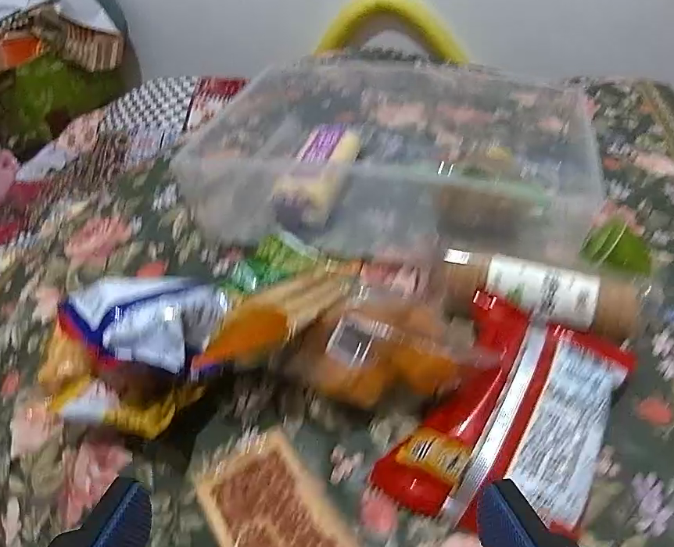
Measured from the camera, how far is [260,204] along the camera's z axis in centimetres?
30.2

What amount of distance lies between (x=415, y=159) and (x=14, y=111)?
4.771 ft

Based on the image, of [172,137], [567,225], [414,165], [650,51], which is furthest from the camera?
[650,51]

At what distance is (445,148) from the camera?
1.299 feet

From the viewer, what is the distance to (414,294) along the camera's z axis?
11.13 inches

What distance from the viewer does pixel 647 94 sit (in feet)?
1.702

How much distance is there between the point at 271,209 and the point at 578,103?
0.760 ft

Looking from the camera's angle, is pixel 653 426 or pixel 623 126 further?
pixel 623 126

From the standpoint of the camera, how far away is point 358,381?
0.201m

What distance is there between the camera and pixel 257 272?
0.280 metres

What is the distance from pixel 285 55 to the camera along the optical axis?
1481mm

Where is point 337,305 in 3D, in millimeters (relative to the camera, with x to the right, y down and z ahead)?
(0, 15, 217)

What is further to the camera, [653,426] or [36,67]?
[36,67]

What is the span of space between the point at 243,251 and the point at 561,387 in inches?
8.99

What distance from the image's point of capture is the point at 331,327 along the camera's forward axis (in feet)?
0.672

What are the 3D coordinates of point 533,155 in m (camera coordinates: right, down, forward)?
(0.162, -0.104, 0.374)

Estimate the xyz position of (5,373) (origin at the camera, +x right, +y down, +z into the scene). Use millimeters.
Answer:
(-241, 63, 287)

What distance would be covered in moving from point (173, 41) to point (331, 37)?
1.849ft

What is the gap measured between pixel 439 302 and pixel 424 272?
3.3 centimetres

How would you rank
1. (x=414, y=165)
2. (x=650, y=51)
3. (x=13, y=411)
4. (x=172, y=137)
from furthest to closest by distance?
(x=650, y=51), (x=172, y=137), (x=414, y=165), (x=13, y=411)

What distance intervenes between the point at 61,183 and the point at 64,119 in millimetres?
388

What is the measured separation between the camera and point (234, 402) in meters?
0.234

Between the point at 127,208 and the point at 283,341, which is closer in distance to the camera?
the point at 283,341
